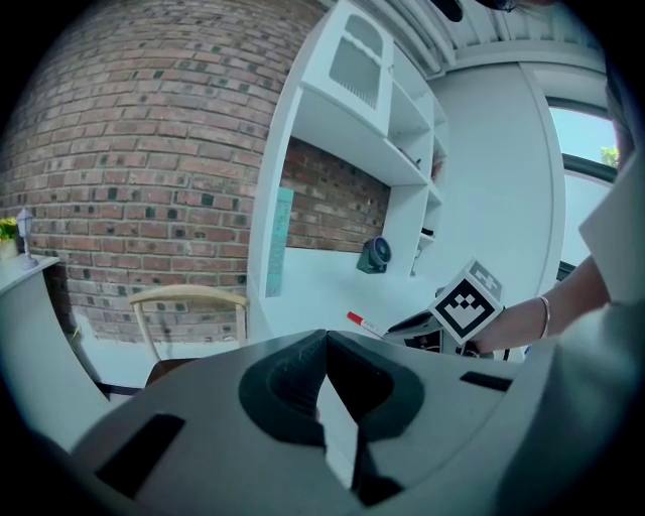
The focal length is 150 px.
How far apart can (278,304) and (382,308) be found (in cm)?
27.4

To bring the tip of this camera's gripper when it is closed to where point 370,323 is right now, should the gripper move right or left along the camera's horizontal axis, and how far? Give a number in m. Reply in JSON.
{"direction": "right", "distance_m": 0.090}

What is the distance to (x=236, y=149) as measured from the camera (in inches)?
17.27

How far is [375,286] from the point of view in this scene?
56.3 centimetres

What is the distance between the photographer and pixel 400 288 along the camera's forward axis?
0.589m

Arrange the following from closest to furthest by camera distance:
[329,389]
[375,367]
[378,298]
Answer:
[375,367]
[329,389]
[378,298]

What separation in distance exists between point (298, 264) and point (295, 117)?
524 mm

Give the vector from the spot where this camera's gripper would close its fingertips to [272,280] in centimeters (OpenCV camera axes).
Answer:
(-12.6, 0.5, 22.9)

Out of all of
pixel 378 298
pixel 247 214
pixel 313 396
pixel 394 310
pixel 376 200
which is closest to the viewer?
pixel 313 396

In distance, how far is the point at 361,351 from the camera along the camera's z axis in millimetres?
74

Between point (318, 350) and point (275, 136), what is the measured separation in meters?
0.440

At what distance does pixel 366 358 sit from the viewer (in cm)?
6.7

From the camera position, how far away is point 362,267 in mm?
764

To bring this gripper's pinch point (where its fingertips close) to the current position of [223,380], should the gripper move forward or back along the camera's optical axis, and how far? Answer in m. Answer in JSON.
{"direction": "back", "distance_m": 0.066}

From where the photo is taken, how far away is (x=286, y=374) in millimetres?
62

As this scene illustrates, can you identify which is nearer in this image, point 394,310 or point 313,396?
point 313,396

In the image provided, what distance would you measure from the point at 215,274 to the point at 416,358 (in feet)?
2.142

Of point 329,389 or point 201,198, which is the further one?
point 201,198

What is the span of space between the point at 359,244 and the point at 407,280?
0.349 metres

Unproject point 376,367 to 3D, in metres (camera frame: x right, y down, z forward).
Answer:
(0.025, 0.053, 0.060)

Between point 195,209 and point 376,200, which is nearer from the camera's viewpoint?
point 195,209

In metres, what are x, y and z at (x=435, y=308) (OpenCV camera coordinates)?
(0.136, 0.065, 0.155)

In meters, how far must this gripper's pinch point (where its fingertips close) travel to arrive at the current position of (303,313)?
0.217

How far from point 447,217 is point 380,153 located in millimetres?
663

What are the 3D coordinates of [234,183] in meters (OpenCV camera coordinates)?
(-0.323, -0.259, 0.474)

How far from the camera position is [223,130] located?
0.389 m

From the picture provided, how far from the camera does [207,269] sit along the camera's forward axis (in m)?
0.494
